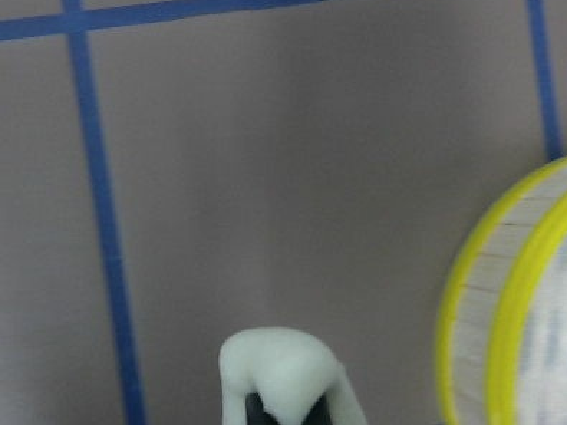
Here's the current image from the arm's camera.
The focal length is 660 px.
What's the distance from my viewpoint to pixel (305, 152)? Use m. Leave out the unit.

0.345

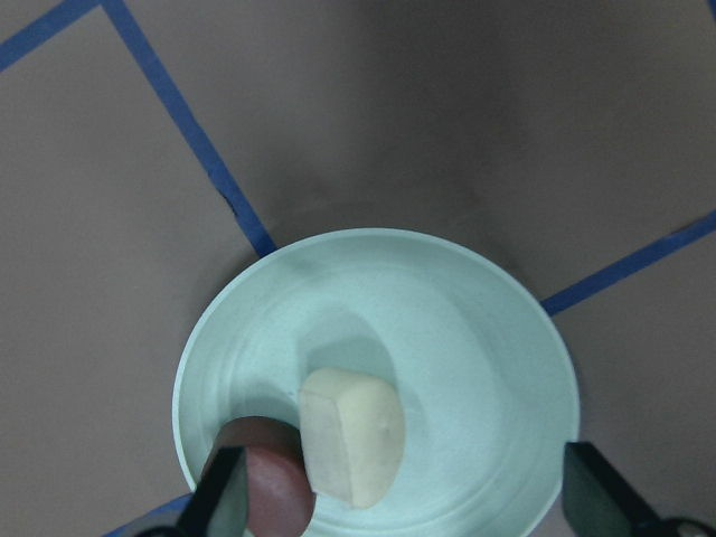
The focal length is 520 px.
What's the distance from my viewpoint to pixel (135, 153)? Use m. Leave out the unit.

0.253

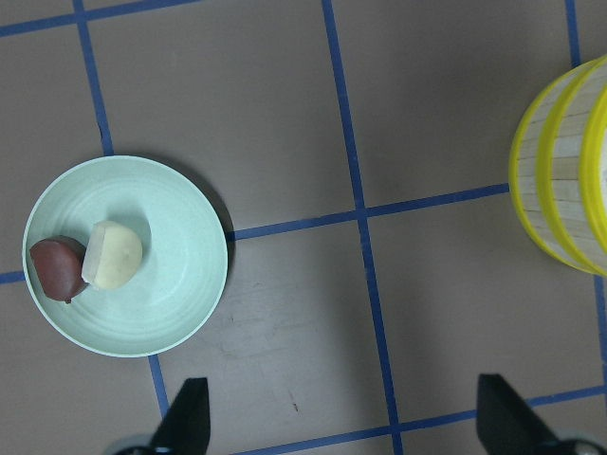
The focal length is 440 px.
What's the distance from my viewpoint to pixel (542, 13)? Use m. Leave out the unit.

0.444

